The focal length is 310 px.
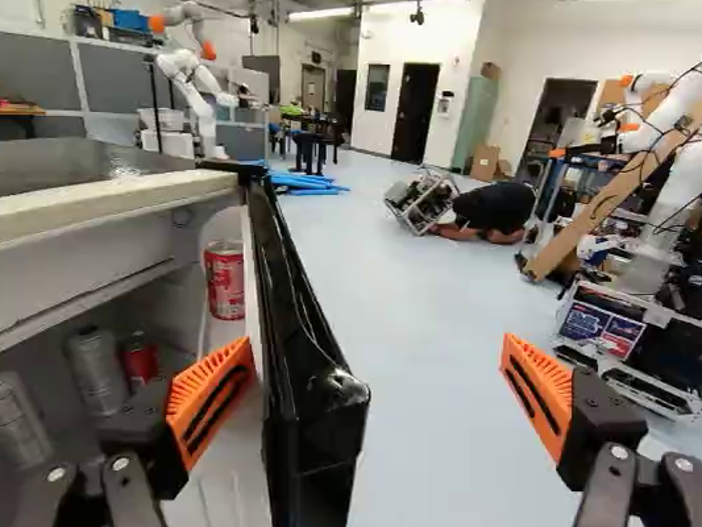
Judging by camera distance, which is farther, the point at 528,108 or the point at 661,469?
the point at 528,108

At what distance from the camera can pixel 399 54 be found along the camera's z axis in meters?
6.758

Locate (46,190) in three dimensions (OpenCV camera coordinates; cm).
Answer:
(-27.9, -6.7, 31.0)

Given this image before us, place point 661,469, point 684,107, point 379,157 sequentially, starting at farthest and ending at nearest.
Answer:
point 379,157 → point 684,107 → point 661,469

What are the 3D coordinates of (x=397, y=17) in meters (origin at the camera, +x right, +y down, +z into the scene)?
(0.975, -5.126, 6.583)

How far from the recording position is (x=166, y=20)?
310.2 cm

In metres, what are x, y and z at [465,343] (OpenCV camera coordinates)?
(0.550, 0.383, 1.447)

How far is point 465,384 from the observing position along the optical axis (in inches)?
47.12

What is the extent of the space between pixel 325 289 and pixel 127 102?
2.519m

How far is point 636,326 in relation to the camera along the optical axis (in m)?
1.089

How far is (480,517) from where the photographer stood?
2.492 ft

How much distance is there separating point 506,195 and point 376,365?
2148mm

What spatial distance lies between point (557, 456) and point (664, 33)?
760.0cm

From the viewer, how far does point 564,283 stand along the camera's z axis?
2168 millimetres

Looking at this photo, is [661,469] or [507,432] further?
[507,432]

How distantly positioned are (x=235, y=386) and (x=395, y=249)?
2.333 metres

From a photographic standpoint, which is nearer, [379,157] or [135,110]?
[135,110]

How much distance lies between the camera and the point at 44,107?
2444mm

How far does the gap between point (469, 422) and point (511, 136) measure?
683.7 centimetres

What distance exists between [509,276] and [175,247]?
2222 millimetres

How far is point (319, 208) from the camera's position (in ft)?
10.684

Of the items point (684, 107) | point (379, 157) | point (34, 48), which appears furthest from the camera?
point (379, 157)

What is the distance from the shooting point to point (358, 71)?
7.537 m
